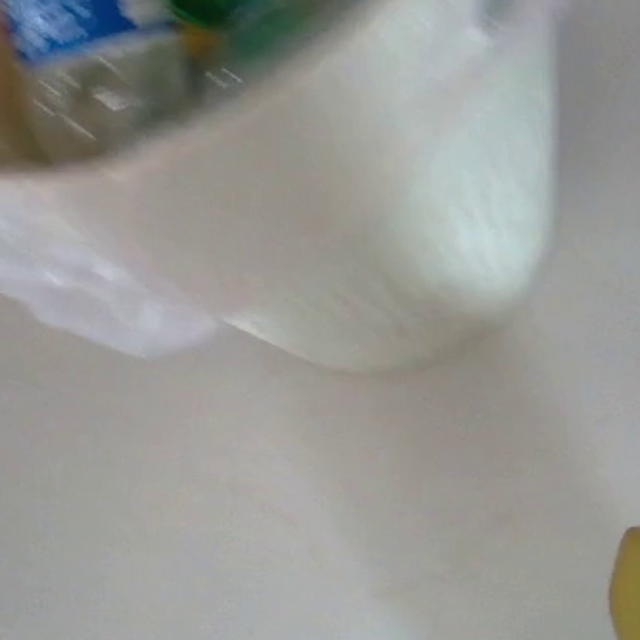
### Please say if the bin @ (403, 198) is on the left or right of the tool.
right

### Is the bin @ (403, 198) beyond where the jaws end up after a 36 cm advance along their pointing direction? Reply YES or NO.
NO.

